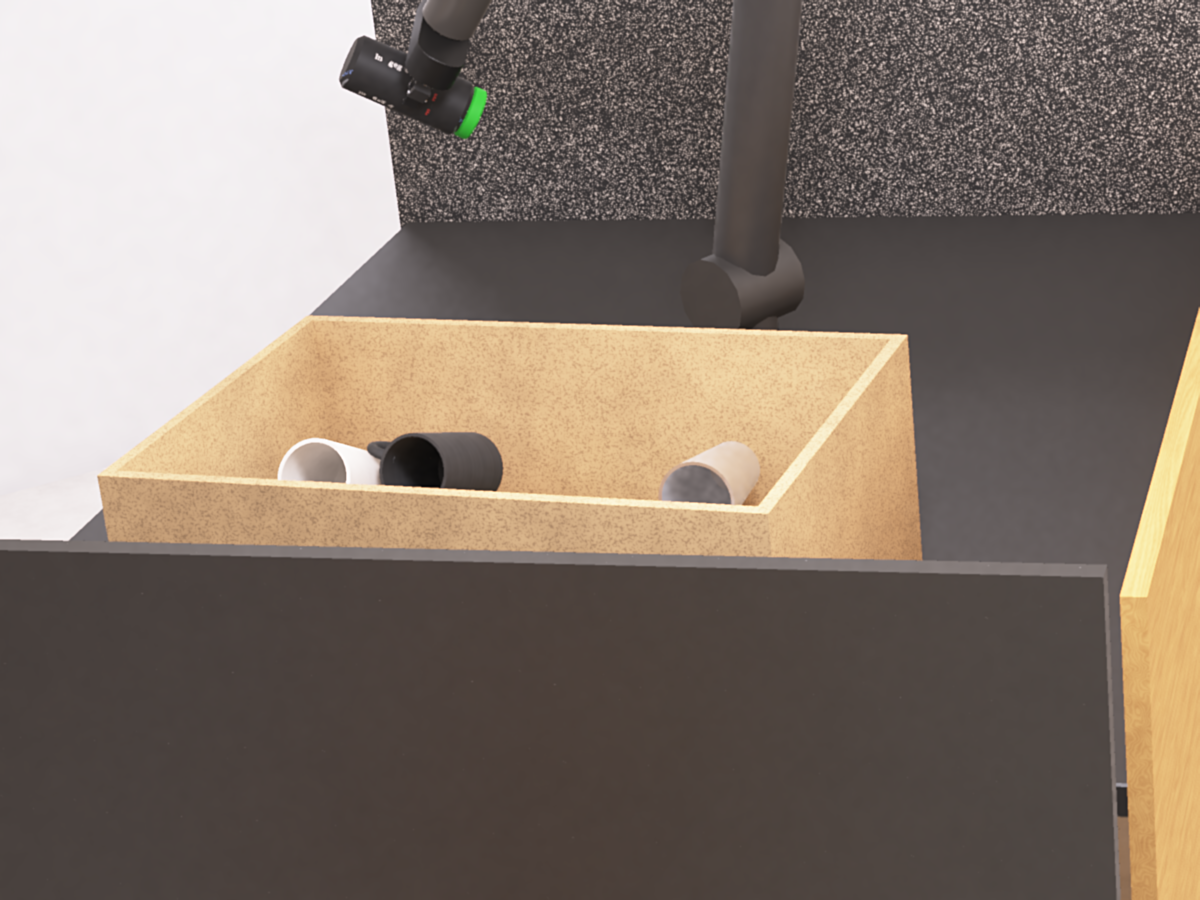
Is point [345, 277] further back in the scene than the cup at [713, 476]? Answer: yes
Is the mug at [439, 461] further back in the scene than the jar at [390, 88]? Answer: no
Is point [814, 556] further back in the scene than point [451, 402]? Answer: no
Is point [803, 322] further back in the scene than point [520, 714]? Answer: yes
What is the Euclidean distance between the cup at [713, 476] and point [418, 45] (m)? Reply in plain English. Answer: The distance from the cup at [713, 476] to point [418, 45] is 0.66 m.
At what distance from the camera does point [418, 45] appear (m)? Reply in plain English. Answer: The camera sees point [418, 45] at a depth of 3.05 m.
